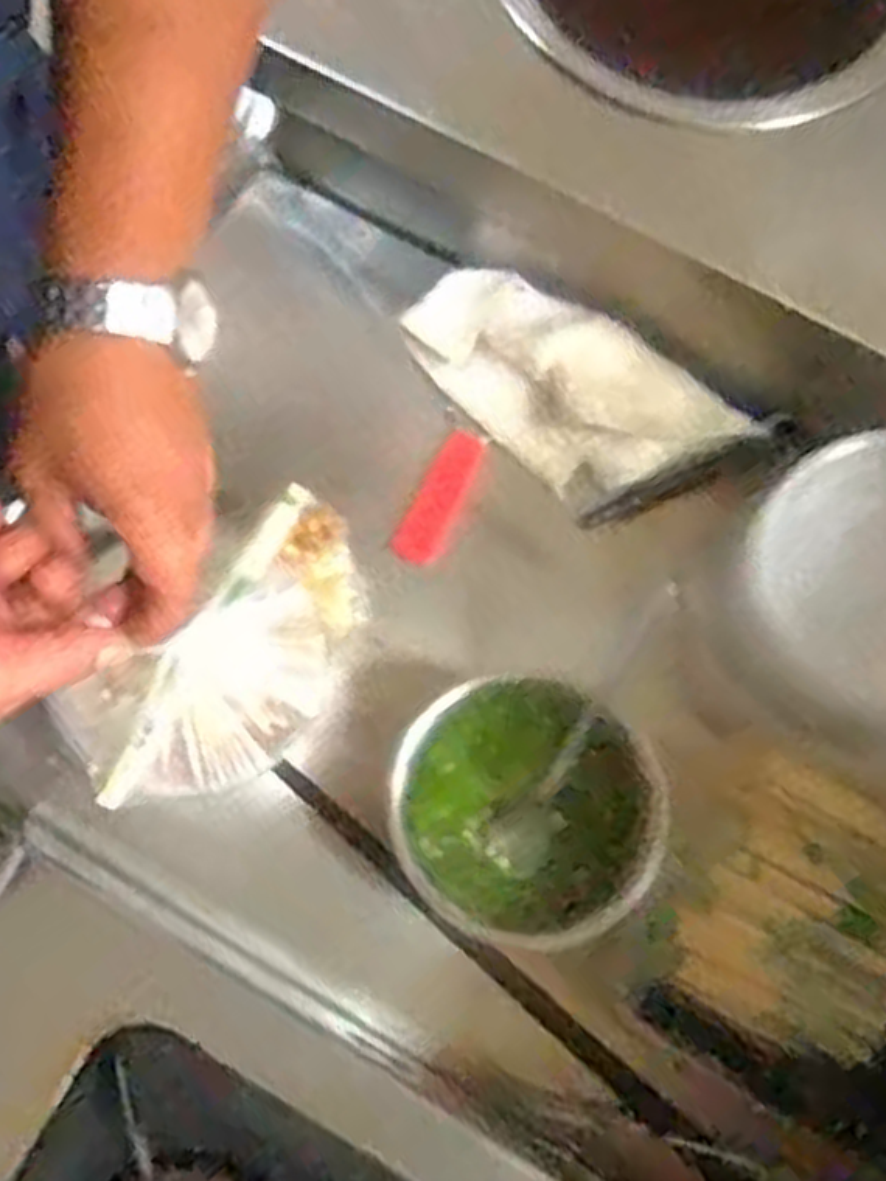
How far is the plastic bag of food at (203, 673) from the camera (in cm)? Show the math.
Edge pixels: (94, 793), (354, 562)
Physical size ≈ 17.7 cm
Size in pixels = sqrt((354 - 94)^2 + (793 - 562)^2) = 348 px
Focal length ≈ 1200 px
Depth = focal length * physical size / size in pixels = 1200 * 17.7 / 348 = 61.0 cm
